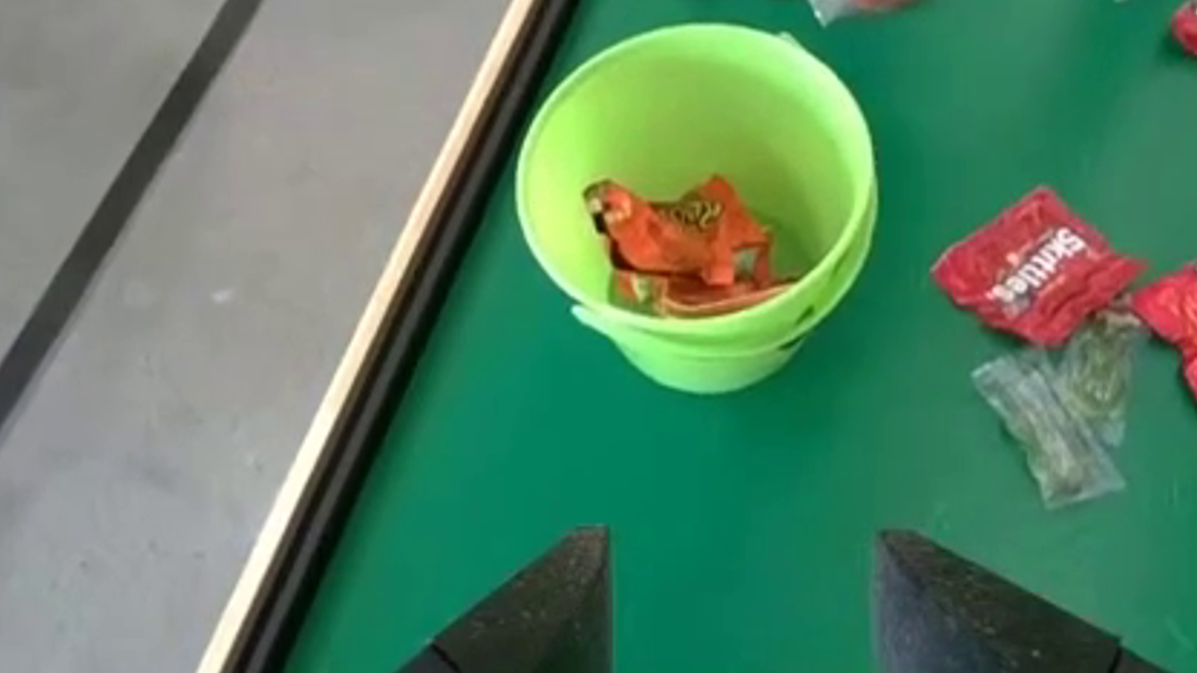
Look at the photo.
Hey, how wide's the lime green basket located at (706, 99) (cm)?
about 15.2cm
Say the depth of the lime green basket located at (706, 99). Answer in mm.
about 438mm
